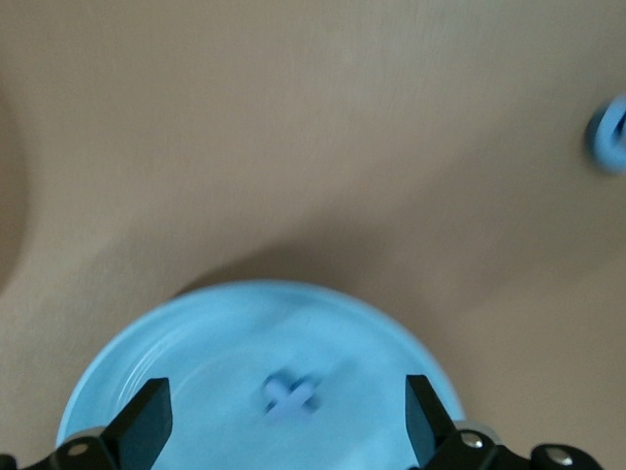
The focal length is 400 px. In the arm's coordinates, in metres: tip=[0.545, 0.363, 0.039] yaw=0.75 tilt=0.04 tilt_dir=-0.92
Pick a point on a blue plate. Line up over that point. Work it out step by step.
Blue plate: at (286, 371)
Where the gripper would land: (292, 345)
Offset right in the image ≈ -0.004 m
Offset up in the image ≈ -0.014 m
Image right, in the arm's axes = (cos(yaw), sin(yaw)) = (cos(0.75), sin(0.75)) = (0.732, 0.682)
Image up, in the arm's axes = (-sin(yaw), cos(yaw)) = (-0.682, 0.732)
Move = offset right × image right + offset up × image up = -0.004 × (0.732, 0.682) + (-0.014) × (-0.682, 0.732) = (0.007, -0.013) m
Goal = tip + move = (0.545, 0.363) + (0.007, -0.013) = (0.552, 0.350) m
Length of the move = √(0.007² + (-0.013)²) = 0.015 m
Lined up before moving (within 0.02 m)? 0.015 < 0.02, so yes
